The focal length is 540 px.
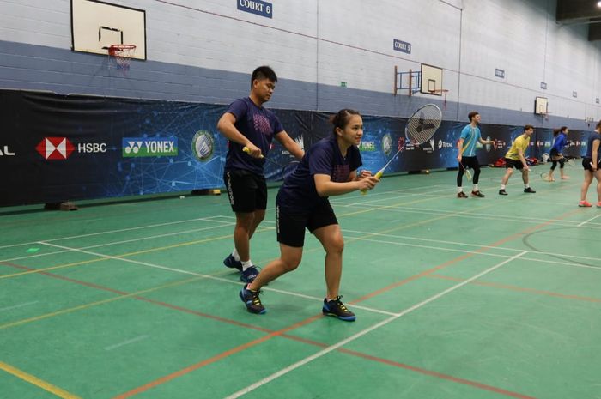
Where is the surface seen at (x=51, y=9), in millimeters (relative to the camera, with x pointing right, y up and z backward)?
(-5438, 4151, -11781)

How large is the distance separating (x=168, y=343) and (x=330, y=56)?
1727cm

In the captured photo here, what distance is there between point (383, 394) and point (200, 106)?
11693 mm

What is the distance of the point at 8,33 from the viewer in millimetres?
11141

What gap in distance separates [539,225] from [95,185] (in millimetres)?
8788

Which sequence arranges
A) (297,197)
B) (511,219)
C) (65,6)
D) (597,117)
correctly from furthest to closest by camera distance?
(597,117) > (65,6) > (511,219) > (297,197)

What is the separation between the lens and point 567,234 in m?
8.20

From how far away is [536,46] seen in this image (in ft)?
118

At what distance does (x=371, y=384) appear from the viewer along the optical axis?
311 cm

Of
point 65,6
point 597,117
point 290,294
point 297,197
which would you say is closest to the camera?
point 297,197

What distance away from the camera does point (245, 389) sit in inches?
120

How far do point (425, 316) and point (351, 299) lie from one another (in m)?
0.73

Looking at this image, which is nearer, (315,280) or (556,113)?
(315,280)

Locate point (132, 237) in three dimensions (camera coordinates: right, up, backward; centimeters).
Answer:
(-246, -55, -791)

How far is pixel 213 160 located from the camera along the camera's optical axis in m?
14.1

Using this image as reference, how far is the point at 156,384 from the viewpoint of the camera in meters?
3.11

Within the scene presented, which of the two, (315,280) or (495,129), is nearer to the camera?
(315,280)

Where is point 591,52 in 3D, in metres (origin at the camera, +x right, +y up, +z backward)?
(24.44, 12.31, -45.16)

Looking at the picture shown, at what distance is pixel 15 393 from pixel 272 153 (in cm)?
1275

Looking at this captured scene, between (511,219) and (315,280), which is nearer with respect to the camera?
(315,280)

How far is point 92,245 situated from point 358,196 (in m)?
7.69

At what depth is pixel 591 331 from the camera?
4008 millimetres

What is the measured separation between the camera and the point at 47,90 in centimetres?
1181
